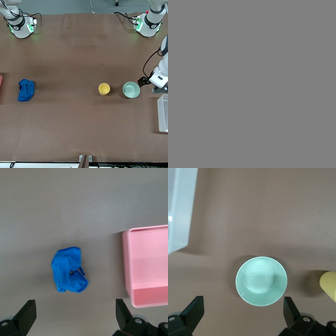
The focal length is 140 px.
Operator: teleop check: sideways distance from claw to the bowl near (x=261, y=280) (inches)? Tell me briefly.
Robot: It comes to 1.4 inches to the right.
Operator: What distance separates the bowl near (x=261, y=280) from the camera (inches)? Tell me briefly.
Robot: Its depth is about 14.0 inches.
